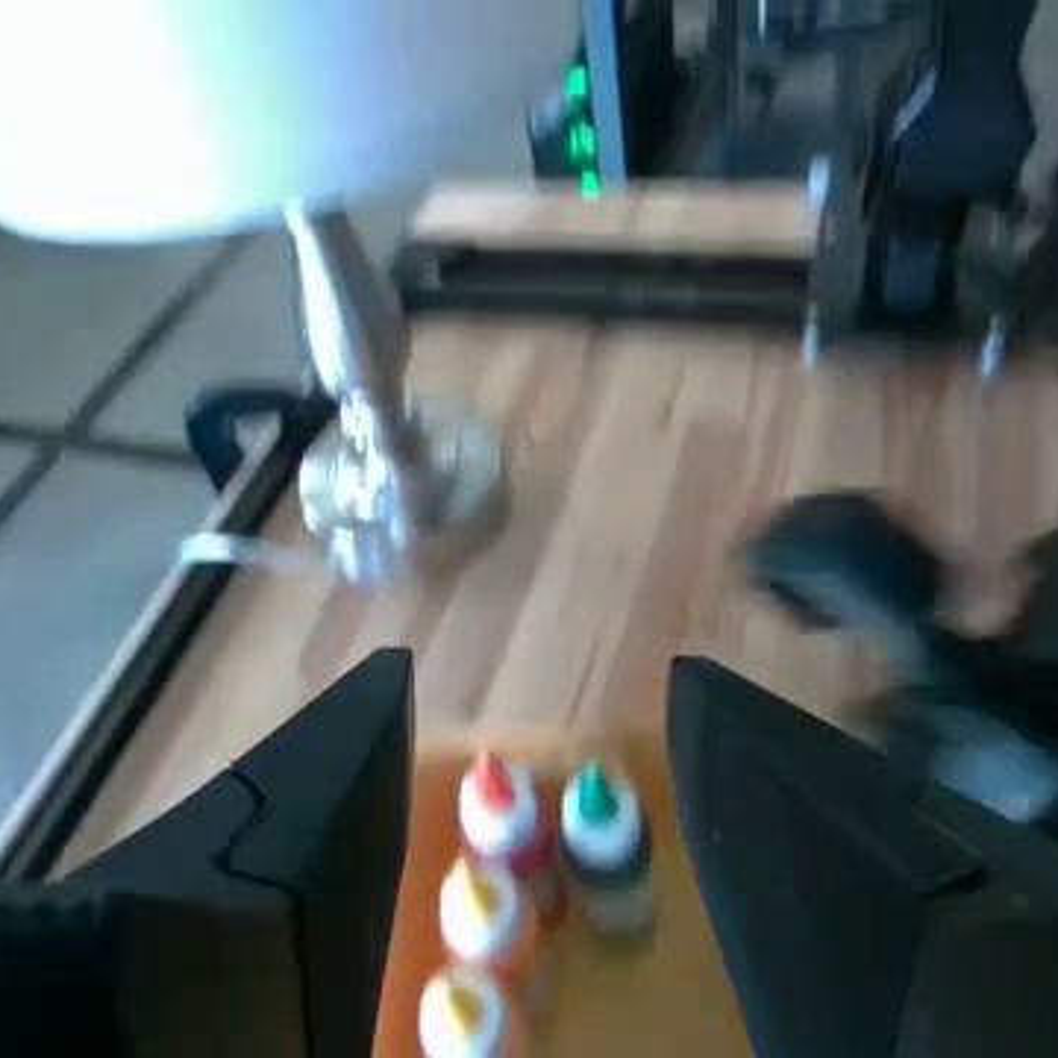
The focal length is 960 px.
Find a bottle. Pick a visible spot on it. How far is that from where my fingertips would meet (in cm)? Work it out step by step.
Where the fingertips would meet: at (558, 703), depth ≈ 11.0 cm
Bottle: at (603, 827), depth ≈ 34.0 cm
Forward = object depth - fingertip depth = 34.0 - 11.0 = 23.0 cm
Right of the fingertips ≈ 3.8 cm
Down from the fingertips ≈ 8.5 cm
Straight-line distance = √(forward² + right² + down²) = √(23.0² + 3.8² + 8.5²) = 24.8 cm
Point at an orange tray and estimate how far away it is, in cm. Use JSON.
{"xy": [645, 1000], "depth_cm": 38.3}
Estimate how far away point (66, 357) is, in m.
2.59
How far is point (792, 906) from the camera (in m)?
0.08
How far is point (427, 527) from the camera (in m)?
0.55
